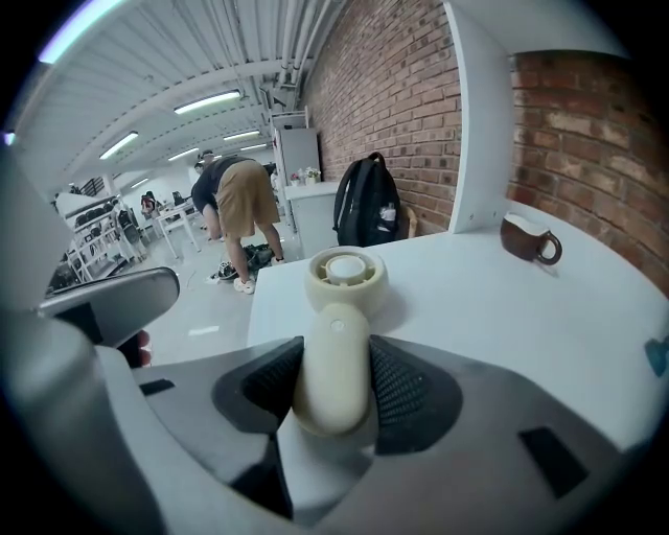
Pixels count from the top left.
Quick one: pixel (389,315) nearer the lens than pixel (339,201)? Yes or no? Yes.
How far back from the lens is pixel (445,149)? 47.9 cm.
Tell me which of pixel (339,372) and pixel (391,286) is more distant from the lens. Pixel (391,286).
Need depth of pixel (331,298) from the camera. 12.1 cm.
